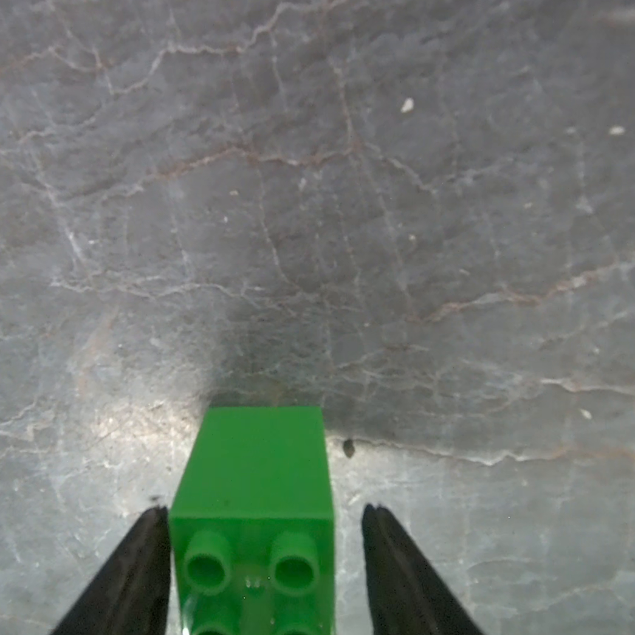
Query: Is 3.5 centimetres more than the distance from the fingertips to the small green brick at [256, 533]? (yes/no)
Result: yes
